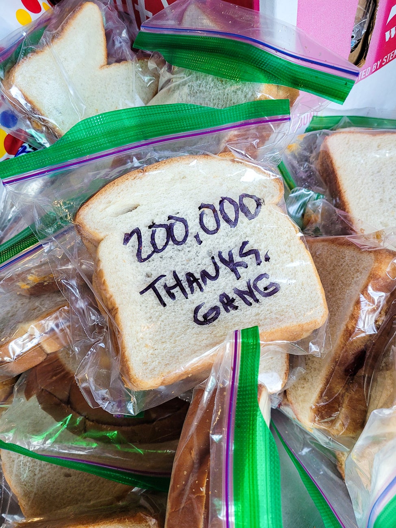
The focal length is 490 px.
[request] What's the distance from my viewpoint to the slice of white bread located at (200, 252)?
[A] 27.4 cm
[B] 15.5 cm
[reply] A
[request] Guess how far the purple zipper stripe located at (142, 145) is from the lens.
[A] 28.2 cm
[B] 18.9 cm
[reply] A
[request] Estimate the distance from the camera to point (258, 429).
[A] 24.5 cm
[B] 11.2 cm
[reply] A
[request] Estimate how far the purple zipper stripe located at (142, 145) lies from the slice of white bread located at (200, 252) in the physical scene.
[A] 3.3 cm
[B] 7.1 cm
[C] 31.9 cm
[D] 15.0 cm
[reply] B
[request] Give me the depth of the green zipper seal located at (243, 63).
[A] 128.2 cm
[B] 61.8 cm
[C] 29.8 cm
[reply] C
[request] Point (286, 243) from the green zipper seal located at (243, 63), distance?
[A] 16.9 cm
[B] 11.4 cm
[C] 25.0 cm
[reply] B
